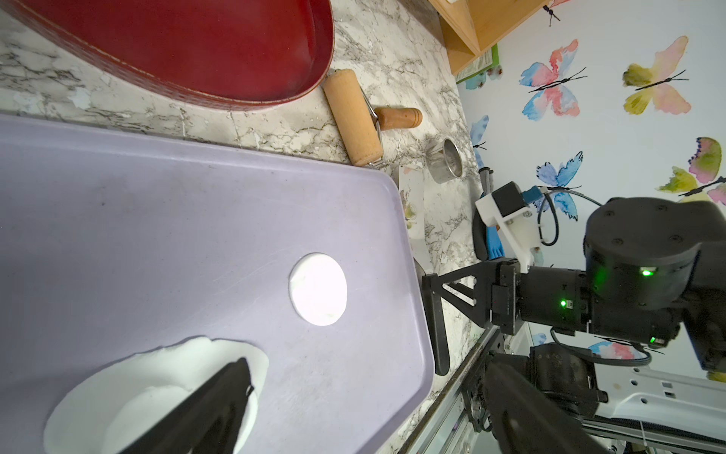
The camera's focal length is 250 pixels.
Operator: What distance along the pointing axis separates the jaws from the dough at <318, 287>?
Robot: Looks like 0.131 metres.
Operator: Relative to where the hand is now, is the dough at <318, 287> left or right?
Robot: My answer: left.
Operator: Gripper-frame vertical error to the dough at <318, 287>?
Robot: It's 0.066 metres down.
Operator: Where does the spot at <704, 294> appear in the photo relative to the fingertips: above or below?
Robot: In the photo, the spot at <704, 294> is above the fingertips.
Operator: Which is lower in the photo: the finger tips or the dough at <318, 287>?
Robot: In the photo, the finger tips appear lower than the dough at <318, 287>.
